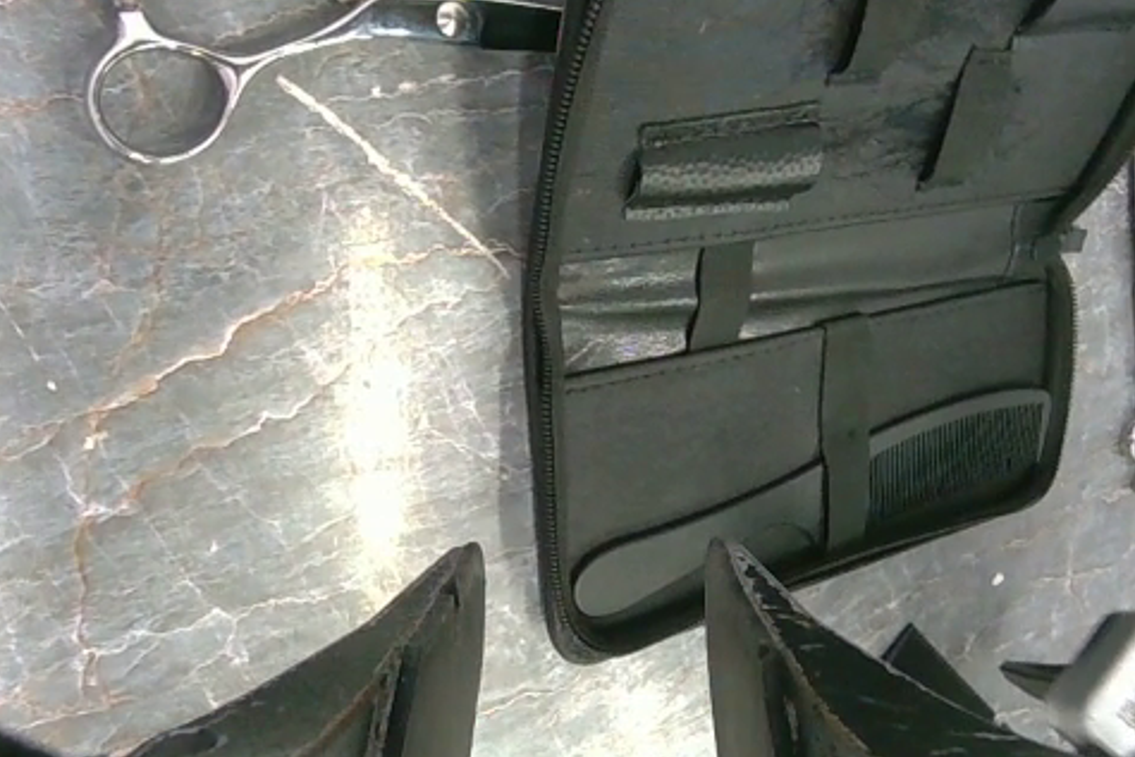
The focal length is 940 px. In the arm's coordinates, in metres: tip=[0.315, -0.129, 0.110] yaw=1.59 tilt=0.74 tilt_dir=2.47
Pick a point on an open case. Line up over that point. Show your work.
Open case: pixel (737, 13)
Where the gripper would land: (391, 405)
Error right in the picture ≈ 0.075 m
Error up in the picture ≈ 0.090 m
Picture right, in the arm's axes = (cos(yaw), sin(yaw)) = (cos(1.59), sin(1.59)) = (-0.019, 1.000)
Picture up, in the arm's axes = (-sin(yaw), cos(yaw)) = (-1.000, -0.019)
Move = error right × picture right + error up × picture up = 0.075 × (-0.019, 1.000) + 0.090 × (-1.000, -0.019) = (-0.091, 0.073) m
New position = tip + move = (0.315, -0.129) + (-0.091, 0.073) = (0.224, -0.056) m
Length of the move = √((-0.091)² + 0.073²) = 0.117 m
Lined up before the move (within 0.02 m)? 0.117 ≥ 0.02, so no
